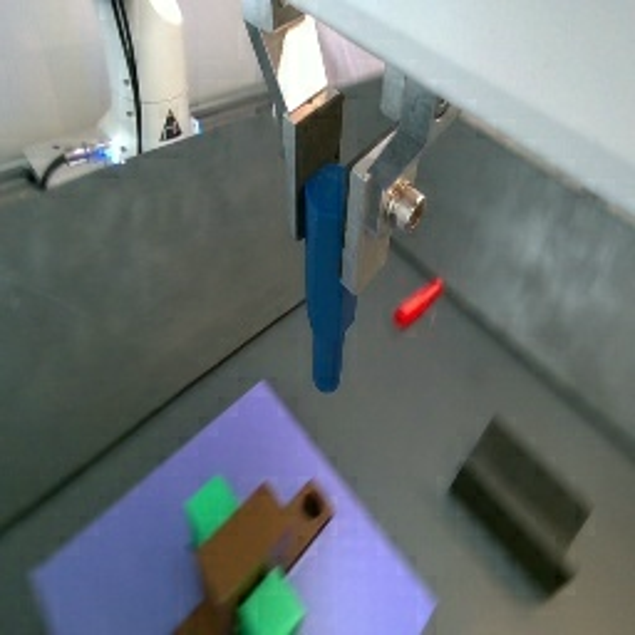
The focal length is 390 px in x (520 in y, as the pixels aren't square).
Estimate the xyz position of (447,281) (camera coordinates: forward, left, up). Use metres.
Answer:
(0.634, -0.225, 0.047)

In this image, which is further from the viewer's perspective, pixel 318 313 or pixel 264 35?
pixel 318 313

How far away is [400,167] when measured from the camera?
0.104m

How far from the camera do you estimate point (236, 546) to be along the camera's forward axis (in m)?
0.253

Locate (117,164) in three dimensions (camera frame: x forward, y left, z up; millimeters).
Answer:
(424, 212, 128)

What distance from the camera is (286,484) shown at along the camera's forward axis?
36.4cm

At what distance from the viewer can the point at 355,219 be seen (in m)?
0.121

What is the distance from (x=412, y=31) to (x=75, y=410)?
431mm

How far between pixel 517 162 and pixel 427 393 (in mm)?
328

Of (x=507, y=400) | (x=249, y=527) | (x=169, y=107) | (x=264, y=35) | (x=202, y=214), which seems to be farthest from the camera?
(x=169, y=107)

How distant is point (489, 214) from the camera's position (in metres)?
0.620

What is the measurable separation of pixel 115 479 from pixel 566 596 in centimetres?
47.5

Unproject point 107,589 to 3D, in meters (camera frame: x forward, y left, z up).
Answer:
(0.300, 0.158, -0.157)

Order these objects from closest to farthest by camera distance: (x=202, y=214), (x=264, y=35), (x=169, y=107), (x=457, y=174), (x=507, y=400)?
(x=264, y=35), (x=202, y=214), (x=507, y=400), (x=169, y=107), (x=457, y=174)

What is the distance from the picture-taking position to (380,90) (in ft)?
2.202

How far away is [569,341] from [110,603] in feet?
1.967

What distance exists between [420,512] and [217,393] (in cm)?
25.8

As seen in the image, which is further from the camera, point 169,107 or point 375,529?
point 169,107

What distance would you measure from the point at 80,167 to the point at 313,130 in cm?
63.3

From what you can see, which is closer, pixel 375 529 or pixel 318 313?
pixel 318 313

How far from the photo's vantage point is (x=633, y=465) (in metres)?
0.497

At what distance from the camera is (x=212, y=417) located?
45.6 centimetres

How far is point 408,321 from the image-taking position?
575 millimetres
